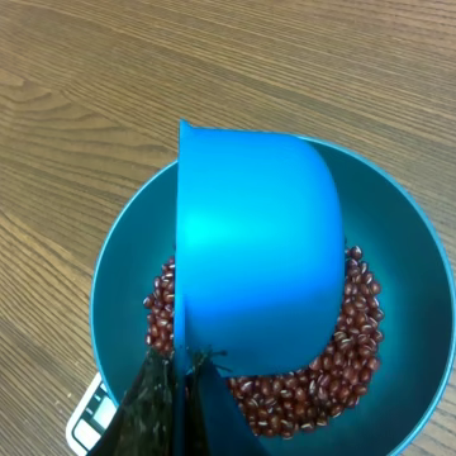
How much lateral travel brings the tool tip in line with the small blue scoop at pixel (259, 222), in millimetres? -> 18 mm right, more or less.
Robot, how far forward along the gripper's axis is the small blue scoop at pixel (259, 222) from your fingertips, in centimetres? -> Close to 2.5 cm.
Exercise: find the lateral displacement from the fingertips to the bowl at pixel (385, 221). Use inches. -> 3.9 in right, approximately.
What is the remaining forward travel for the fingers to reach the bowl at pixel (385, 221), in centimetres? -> Approximately 12.0 cm.
